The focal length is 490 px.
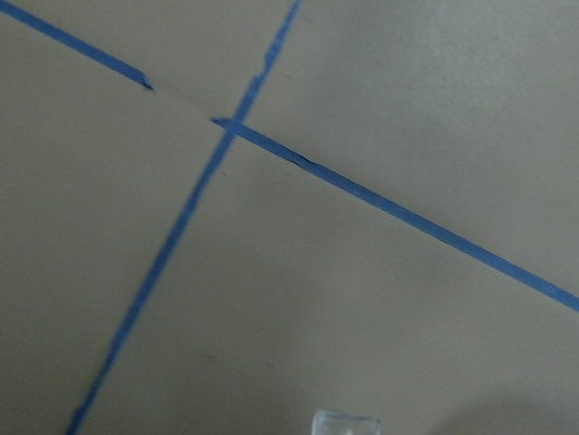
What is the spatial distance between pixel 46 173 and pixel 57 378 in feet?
0.540

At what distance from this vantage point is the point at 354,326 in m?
0.388

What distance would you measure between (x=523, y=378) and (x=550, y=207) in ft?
0.446

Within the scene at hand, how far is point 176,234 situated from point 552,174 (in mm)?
305

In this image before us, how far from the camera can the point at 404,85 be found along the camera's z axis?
0.403 meters

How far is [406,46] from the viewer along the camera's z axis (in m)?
0.405

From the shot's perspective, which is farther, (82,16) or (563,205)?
(82,16)

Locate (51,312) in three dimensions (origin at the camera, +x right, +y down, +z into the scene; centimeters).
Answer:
(-18.9, 7.6, 39.6)

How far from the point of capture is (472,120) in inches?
15.67

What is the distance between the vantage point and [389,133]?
1.312 feet

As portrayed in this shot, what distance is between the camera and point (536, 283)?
1.267 ft

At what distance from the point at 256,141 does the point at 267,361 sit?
175 millimetres

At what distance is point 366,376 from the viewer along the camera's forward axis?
38.5cm

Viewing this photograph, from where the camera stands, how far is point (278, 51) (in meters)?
0.409

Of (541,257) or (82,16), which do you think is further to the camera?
(82,16)

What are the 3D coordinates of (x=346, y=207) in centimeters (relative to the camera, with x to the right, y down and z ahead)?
(4.5, -0.8, 39.6)

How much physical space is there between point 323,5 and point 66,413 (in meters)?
0.387

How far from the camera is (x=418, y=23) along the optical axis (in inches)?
16.00

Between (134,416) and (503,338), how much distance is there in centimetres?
29.5

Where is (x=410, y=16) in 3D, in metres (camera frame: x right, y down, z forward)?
(0.100, -0.165, 0.407)
